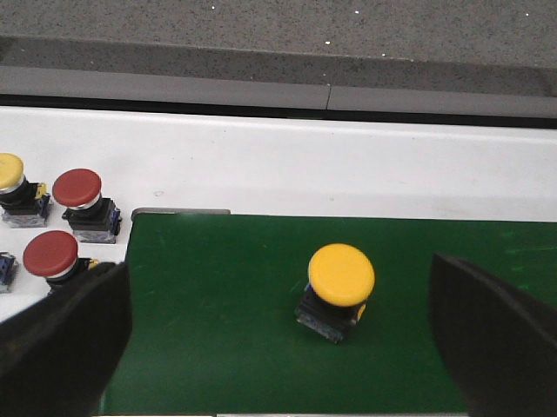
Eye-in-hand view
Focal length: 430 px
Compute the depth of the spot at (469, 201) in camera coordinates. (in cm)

45.2 centimeters

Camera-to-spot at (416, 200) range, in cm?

45.0 centimeters

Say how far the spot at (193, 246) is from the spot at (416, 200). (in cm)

24.4 centimeters

